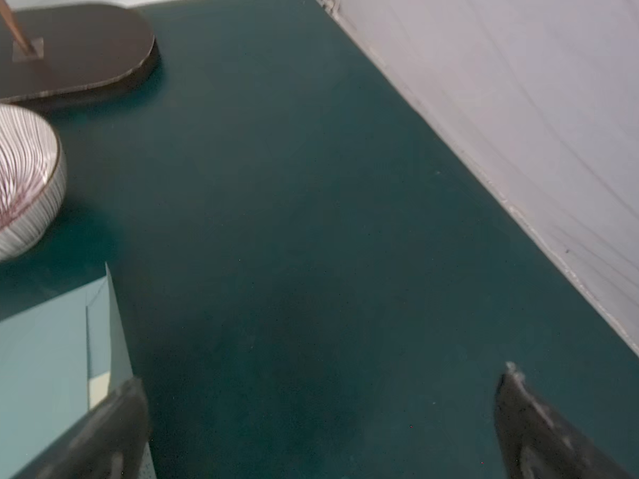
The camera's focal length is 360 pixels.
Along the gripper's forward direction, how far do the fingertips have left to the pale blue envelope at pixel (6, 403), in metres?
Approx. 0.066 m.
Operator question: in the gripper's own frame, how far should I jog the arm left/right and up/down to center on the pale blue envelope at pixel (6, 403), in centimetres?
Left 17.4 cm; down 9.6 cm.
